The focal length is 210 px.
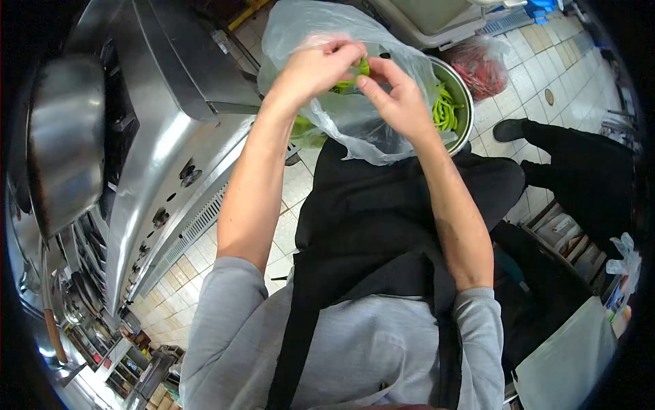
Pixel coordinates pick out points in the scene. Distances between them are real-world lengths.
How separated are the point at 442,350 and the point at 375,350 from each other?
0.14m

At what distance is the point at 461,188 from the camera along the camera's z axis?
24.9cm

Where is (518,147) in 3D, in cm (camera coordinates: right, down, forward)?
(111.8, -33.3, 82.7)

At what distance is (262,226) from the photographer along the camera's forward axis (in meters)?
0.26

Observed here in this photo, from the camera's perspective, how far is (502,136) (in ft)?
2.67

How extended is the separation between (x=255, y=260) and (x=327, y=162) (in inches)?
9.83

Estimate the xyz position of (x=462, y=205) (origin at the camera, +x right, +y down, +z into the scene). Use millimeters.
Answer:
(181, 2, 245)

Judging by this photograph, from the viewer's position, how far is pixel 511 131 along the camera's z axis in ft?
2.63

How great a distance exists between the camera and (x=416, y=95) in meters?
0.24

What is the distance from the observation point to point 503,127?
80.1 cm

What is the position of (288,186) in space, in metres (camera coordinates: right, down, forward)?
(-0.205, -0.089, 1.051)

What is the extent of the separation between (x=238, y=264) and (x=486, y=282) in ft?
1.15

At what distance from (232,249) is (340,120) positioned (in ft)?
0.93

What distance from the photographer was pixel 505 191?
417 millimetres

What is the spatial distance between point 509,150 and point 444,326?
1148 mm

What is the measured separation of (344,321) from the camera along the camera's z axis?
18.8cm

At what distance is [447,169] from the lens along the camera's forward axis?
250 millimetres
